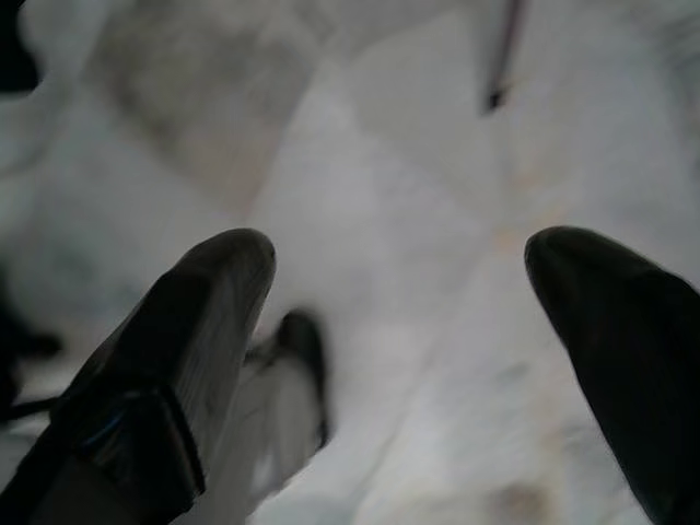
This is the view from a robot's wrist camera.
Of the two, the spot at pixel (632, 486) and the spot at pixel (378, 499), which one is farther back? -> spot at pixel (378, 499)
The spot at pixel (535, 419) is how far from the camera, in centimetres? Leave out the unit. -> 63.6
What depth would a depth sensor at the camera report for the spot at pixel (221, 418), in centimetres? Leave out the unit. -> 7.1
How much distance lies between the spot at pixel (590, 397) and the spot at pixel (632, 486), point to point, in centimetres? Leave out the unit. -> 1.5
